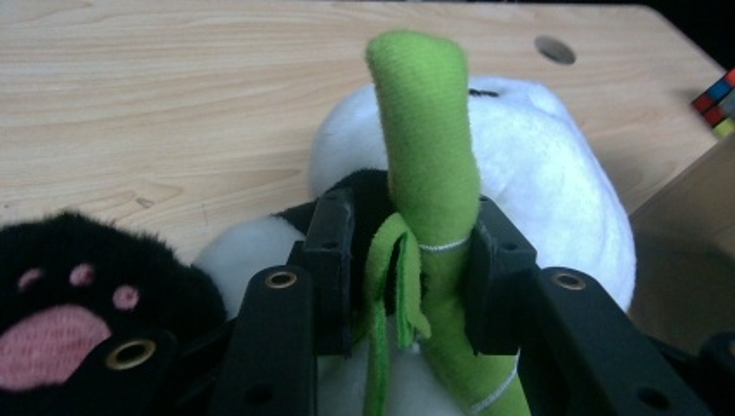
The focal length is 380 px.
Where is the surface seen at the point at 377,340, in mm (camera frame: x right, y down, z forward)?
(2, 31, 87)

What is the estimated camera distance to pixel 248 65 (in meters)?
0.294

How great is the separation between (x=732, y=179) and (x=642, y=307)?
0.094m

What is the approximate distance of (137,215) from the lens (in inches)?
8.31

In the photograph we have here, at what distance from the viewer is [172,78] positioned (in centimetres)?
27.0

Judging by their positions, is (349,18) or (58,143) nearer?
(58,143)

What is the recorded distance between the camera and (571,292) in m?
0.068

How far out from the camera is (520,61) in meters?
0.385

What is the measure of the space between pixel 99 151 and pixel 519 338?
25.2cm

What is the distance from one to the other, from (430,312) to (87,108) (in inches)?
10.35

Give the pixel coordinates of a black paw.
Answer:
(77, 295)

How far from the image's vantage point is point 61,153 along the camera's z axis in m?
0.221

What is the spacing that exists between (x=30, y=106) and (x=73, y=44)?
6.4cm

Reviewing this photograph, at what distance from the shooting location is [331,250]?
7.8 centimetres

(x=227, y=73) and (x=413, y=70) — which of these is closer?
(x=413, y=70)

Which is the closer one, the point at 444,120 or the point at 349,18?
the point at 444,120

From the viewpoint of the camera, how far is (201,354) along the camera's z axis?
6.3 centimetres

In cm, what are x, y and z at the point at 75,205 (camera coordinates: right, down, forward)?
(-16.2, -0.2, 20.6)
